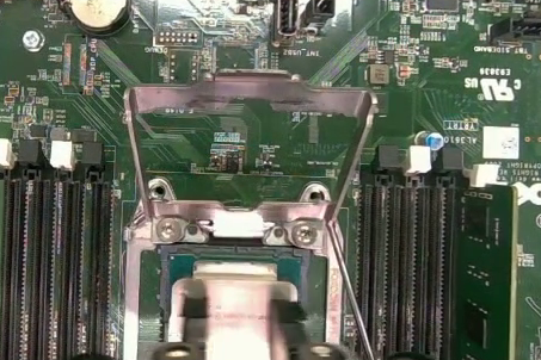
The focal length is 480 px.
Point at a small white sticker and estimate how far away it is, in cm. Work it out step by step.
Position in the image: (499, 138)
Edge pixels: (483, 143), (518, 143)
Span in the image = 518 - 483 = 35 px
Real span ≈ 1.3 cm
Depth = focal length * real span / span in the image = 480 * 1.3 / 35 = 17.8 cm
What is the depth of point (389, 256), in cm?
16.7
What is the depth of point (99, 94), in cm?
17.1
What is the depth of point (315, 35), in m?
0.17
